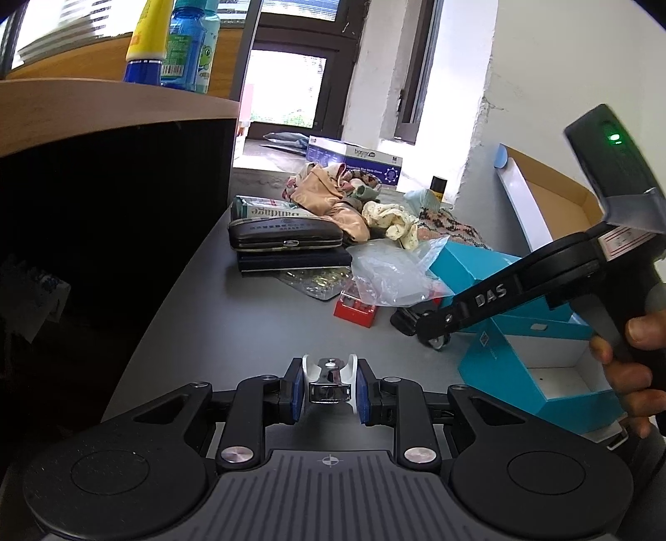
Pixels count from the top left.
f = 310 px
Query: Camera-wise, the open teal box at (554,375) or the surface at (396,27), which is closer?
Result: The open teal box at (554,375).
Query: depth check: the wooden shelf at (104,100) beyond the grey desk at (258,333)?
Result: No.
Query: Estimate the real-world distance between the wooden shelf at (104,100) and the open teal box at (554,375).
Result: 37.7 centimeters.
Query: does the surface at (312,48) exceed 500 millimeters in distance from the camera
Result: Yes.
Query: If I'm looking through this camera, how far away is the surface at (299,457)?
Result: 6.0 centimeters.
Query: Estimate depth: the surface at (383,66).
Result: 102.0 centimeters.
